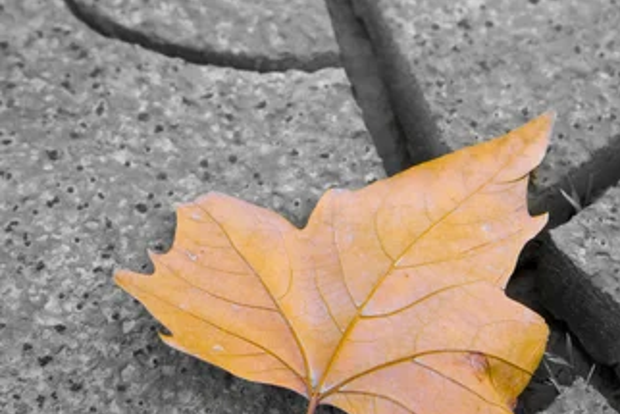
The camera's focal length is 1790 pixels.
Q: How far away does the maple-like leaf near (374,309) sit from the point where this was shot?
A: About 54.6 cm.
